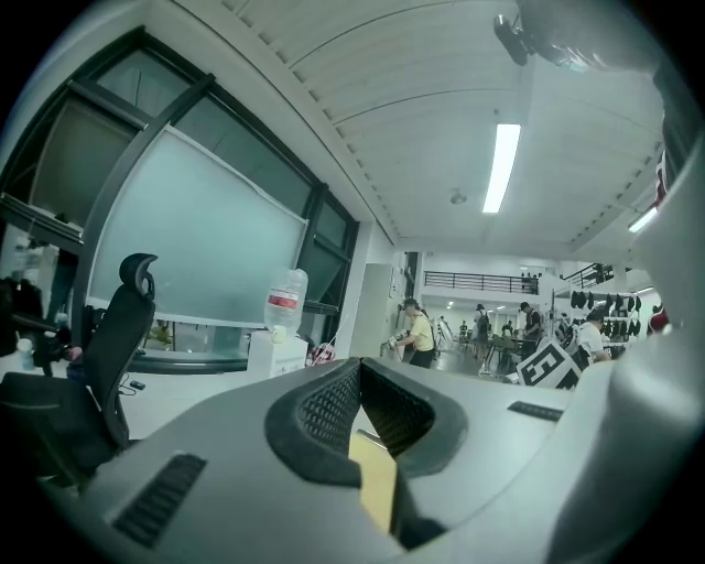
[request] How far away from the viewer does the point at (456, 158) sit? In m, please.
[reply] 1.420 metres.
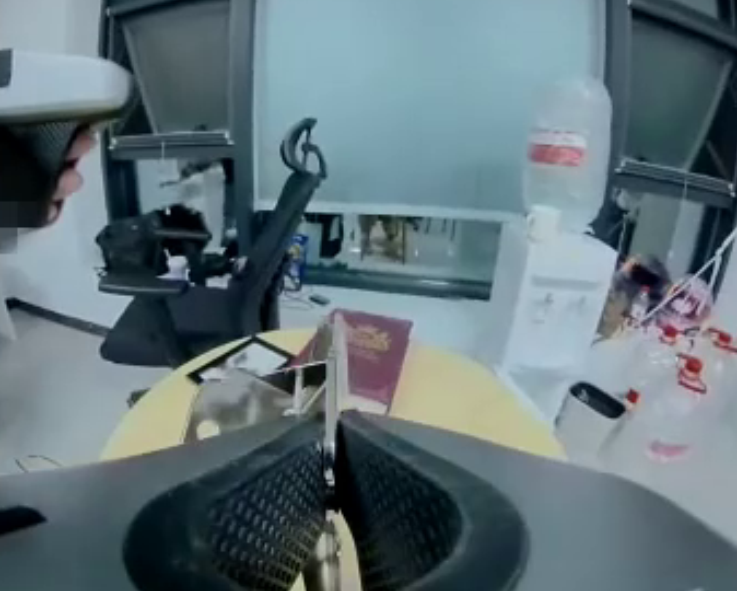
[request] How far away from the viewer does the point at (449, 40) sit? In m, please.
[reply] 1.177 metres.
